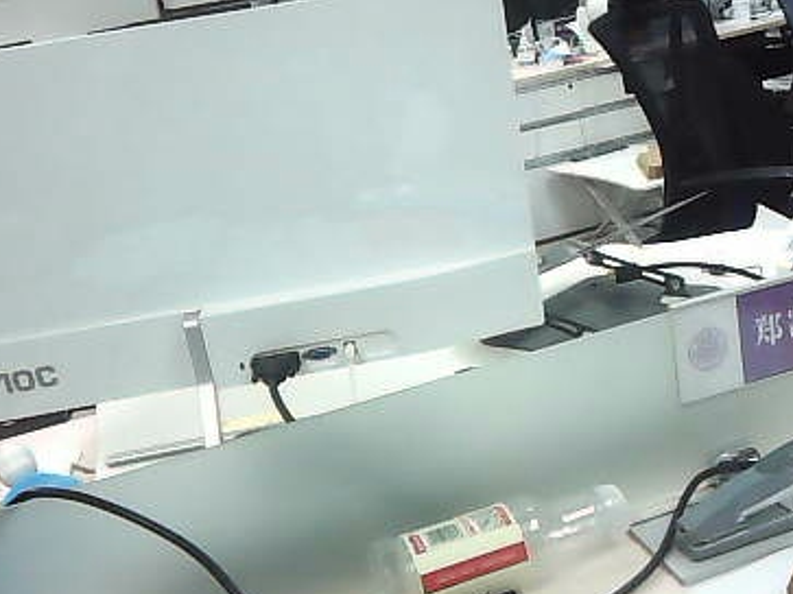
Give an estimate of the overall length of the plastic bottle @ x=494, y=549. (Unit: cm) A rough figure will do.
20
